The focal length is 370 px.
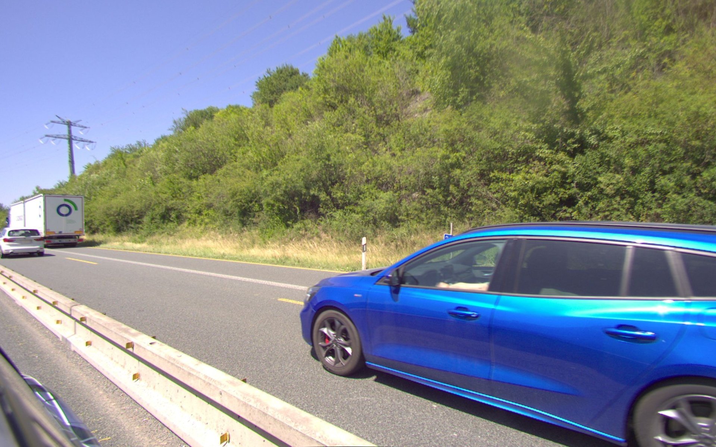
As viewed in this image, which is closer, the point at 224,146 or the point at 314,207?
the point at 314,207

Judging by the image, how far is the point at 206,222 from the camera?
25.2 meters

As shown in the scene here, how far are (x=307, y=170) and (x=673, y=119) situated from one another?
42.6ft

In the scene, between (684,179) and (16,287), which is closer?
(16,287)

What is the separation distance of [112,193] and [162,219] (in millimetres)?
18155

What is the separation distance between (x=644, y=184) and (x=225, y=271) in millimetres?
12483

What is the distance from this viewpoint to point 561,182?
11.3 metres

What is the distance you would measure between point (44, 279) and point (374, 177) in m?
12.7

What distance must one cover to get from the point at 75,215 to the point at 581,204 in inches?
1266

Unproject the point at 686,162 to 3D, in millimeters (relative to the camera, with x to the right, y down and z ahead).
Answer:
(8059, -1399, 8973)

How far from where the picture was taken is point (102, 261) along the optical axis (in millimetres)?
17797

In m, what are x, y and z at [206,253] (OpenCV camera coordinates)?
(-7.52, 1.57, 19.22)

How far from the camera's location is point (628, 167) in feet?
32.4

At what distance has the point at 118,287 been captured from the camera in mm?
9544

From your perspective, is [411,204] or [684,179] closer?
[684,179]

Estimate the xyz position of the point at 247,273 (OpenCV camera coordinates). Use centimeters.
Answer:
(-324, 157, 1155)

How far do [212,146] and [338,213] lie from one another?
655 inches

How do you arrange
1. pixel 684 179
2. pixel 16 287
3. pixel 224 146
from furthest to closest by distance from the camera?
1. pixel 224 146
2. pixel 684 179
3. pixel 16 287

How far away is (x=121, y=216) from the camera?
34519mm

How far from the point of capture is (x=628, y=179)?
9.92 m

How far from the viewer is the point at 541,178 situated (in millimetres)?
11053

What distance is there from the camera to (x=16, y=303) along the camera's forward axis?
7.12 metres

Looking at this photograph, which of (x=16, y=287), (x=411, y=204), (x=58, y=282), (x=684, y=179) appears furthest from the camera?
(x=411, y=204)
